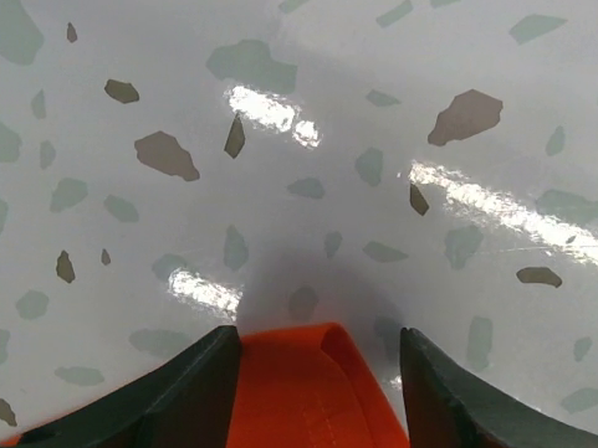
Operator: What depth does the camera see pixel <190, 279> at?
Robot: 15.8 cm
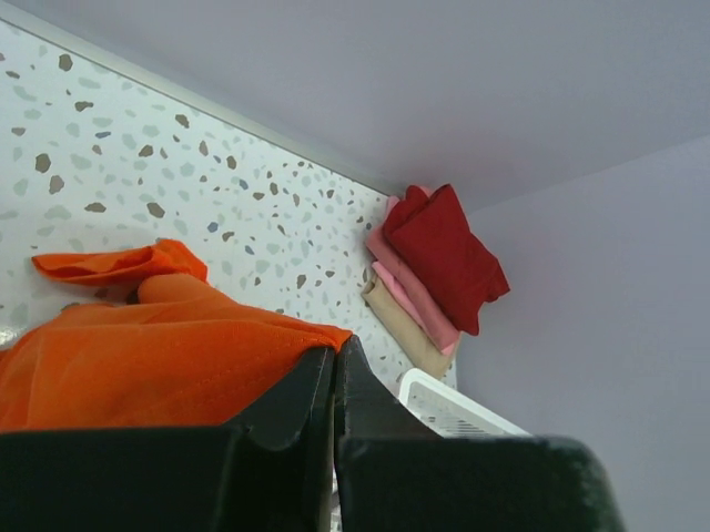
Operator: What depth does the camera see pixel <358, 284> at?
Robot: 71.7 cm
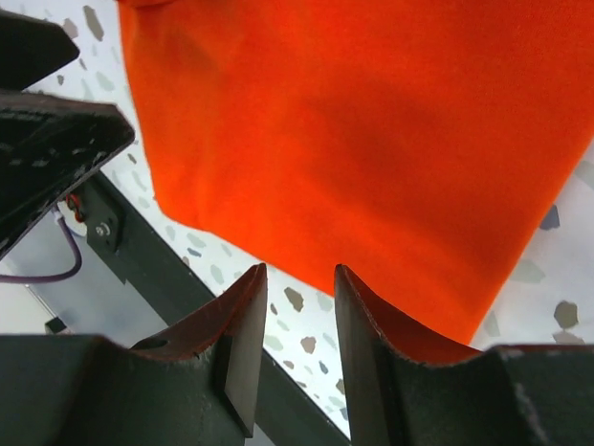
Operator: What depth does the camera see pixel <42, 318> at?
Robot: 76.5 cm
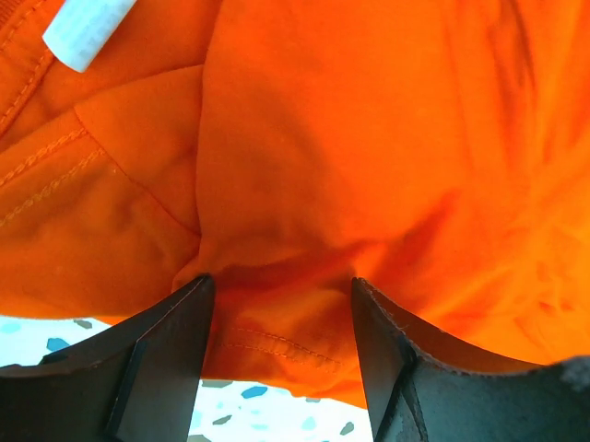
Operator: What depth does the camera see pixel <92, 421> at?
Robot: 6.0 cm
